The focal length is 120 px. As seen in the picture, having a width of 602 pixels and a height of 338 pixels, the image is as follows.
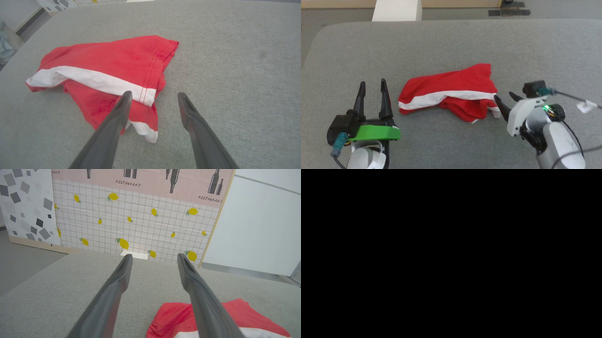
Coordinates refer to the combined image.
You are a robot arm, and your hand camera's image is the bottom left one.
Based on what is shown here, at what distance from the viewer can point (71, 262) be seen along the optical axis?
1.277 feet

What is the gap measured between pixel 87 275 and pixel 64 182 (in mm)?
858

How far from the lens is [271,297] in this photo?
355 mm

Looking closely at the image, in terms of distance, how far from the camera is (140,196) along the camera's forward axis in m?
0.817

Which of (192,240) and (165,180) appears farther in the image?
(192,240)

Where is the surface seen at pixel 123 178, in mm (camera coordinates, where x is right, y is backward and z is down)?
(-181, -778, -482)

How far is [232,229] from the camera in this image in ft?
3.282

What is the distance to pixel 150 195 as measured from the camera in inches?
31.95

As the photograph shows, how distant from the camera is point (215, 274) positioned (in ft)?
1.468

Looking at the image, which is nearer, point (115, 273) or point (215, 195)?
point (115, 273)

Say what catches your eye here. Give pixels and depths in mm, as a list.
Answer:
- tiled panel [132, 223]: 899 mm
- garment [174, 316]: 206 mm

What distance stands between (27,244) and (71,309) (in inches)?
52.52

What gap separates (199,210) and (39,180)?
1.207m

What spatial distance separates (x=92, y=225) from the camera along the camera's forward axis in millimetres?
929

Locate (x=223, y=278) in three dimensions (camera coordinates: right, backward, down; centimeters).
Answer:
(27.8, -42.4, 11.3)

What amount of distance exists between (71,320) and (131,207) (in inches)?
30.82

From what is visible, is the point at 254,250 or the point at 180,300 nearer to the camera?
the point at 180,300

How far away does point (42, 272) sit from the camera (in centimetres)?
32.9
